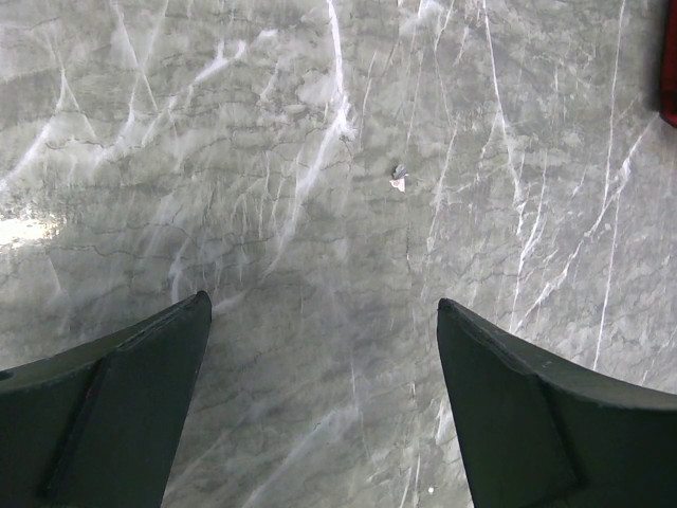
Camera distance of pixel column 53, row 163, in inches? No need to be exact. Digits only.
5
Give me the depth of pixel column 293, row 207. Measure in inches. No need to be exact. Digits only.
7
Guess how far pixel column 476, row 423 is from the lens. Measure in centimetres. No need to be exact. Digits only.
11
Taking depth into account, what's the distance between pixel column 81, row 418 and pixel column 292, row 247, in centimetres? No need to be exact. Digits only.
11
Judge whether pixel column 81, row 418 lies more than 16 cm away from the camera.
Nope
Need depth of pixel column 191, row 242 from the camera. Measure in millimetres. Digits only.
152
